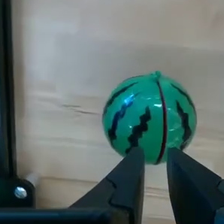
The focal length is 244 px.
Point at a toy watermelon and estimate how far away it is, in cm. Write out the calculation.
Location: (150, 127)
Endpoints: (111, 144), (186, 92)
Size in the image = sqrt((186 - 111)^2 + (144 - 92)^2) = 91 px
True size ≈ 5.7 cm
Depth = focal length * true size / size in the image = 244 * 5.7 / 91 = 15.3 cm
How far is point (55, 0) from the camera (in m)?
0.178
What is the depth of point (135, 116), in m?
0.141
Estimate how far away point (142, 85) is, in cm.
14.7
